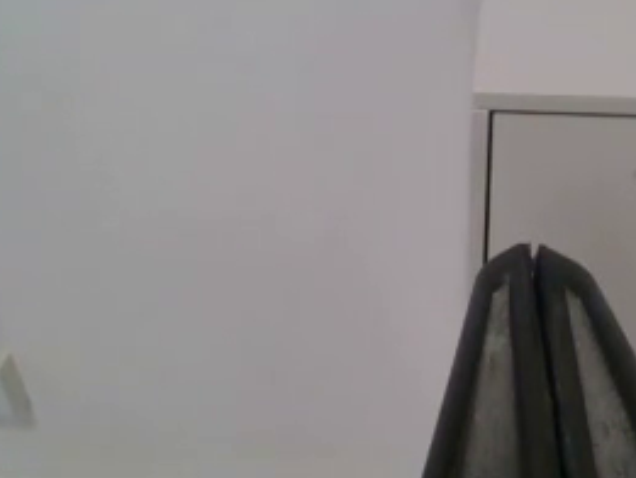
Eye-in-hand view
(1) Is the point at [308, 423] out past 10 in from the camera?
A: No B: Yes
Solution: B
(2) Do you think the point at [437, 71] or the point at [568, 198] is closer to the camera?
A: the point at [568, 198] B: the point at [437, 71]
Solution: A
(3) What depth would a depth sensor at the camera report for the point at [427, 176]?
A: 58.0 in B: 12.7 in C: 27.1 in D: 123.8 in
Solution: C
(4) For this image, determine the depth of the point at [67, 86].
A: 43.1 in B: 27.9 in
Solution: B
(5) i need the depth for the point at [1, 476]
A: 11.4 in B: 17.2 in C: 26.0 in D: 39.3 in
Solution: D
